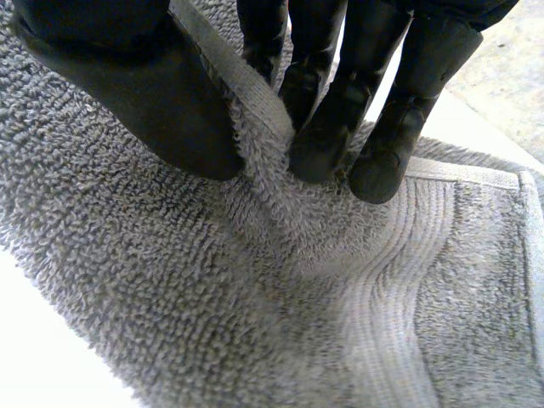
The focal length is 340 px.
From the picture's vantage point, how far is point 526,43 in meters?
0.511

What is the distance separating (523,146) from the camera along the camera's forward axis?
1.696 feet

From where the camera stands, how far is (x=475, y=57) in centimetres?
57.4

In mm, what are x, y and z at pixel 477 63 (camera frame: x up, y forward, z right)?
(238, 571, 359)

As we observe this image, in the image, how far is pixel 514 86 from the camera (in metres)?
0.525

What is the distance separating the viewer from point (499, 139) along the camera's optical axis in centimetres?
51.6

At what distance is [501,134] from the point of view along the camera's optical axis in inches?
21.10

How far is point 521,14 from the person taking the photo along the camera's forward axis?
1.695ft

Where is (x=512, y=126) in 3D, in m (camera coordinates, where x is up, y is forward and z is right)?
(0.120, 0.529, 0.389)

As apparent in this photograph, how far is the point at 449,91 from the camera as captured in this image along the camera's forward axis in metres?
0.612

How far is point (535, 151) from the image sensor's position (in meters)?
0.504
